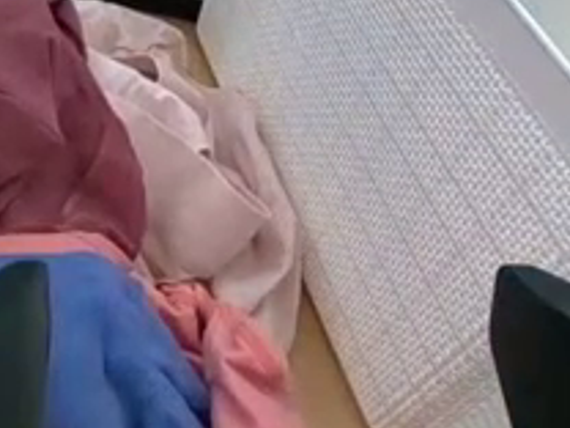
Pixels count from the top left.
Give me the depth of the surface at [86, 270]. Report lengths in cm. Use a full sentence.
The surface at [86, 270] lies at roughly 31.5 centimetres from the camera.
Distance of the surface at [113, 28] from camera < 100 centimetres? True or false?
True.
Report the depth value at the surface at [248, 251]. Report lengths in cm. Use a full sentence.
The camera is separated from the surface at [248, 251] by 44.5 centimetres.
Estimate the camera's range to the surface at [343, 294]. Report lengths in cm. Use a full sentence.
The estimated depth of the surface at [343, 294] from the camera is 46.3 centimetres.
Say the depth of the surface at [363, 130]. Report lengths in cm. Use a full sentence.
The depth at the surface at [363, 130] is 44.1 centimetres.
